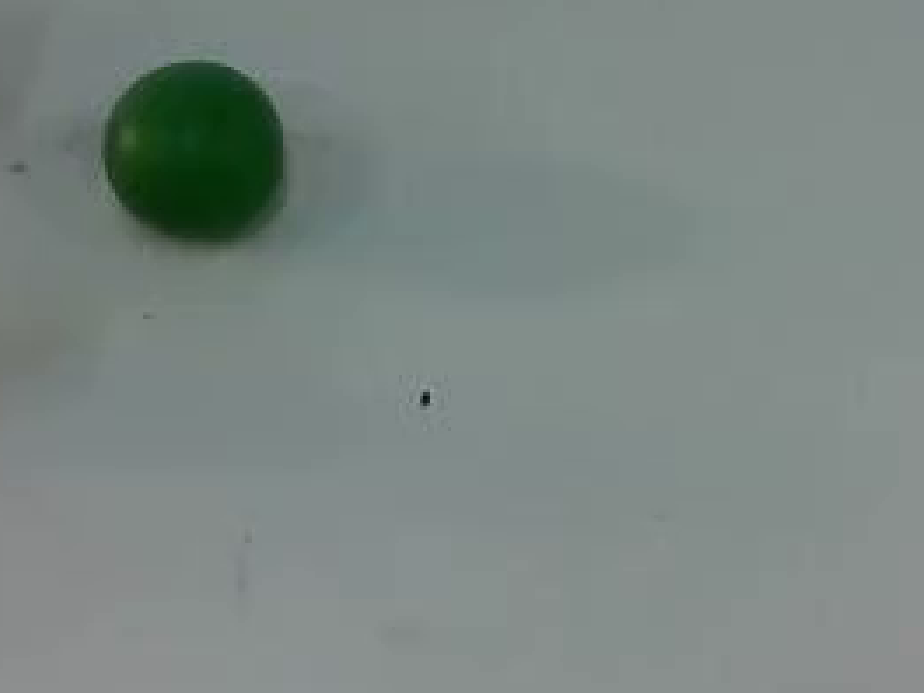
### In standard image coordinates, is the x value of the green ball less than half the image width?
yes

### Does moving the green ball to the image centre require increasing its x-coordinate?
yes

